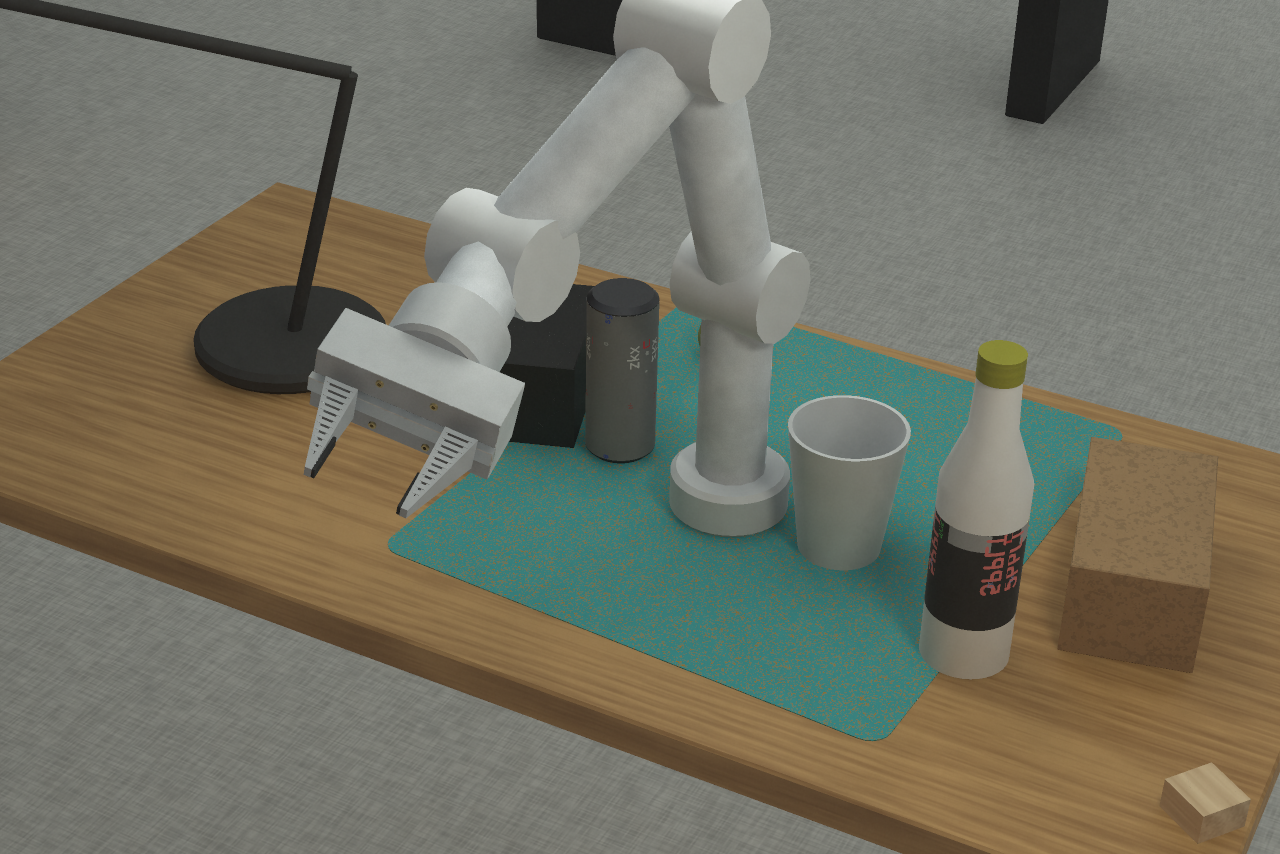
Q1. Estimate, in the real 3D scene, the distance from the box @ [1141, 555] to the block @ [1204, 802].
A. 0.38 m
B. 0.09 m
C. 0.19 m
A1. C

Q2. depth from camera for the block @ [1204, 802]
A. 1.28 m
B. 0.55 m
C. 0.84 m
D. 1.94 m
A2. A

Q3. What distance separates point [978, 413] from the camera?
A. 1.32 m
B. 0.81 m
A3. A

